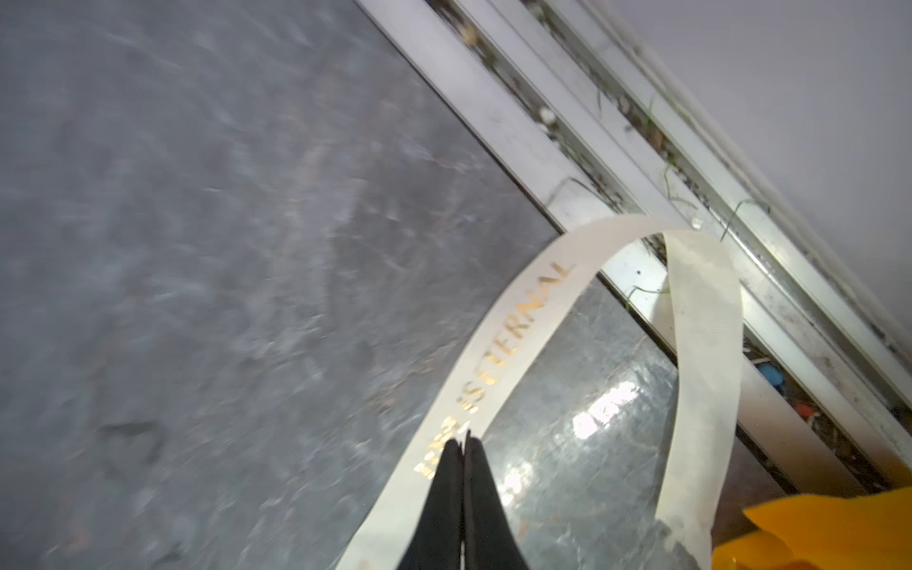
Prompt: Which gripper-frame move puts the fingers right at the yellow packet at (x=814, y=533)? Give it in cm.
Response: 11.6 cm to the right, then 3.0 cm down, then 0.5 cm back.

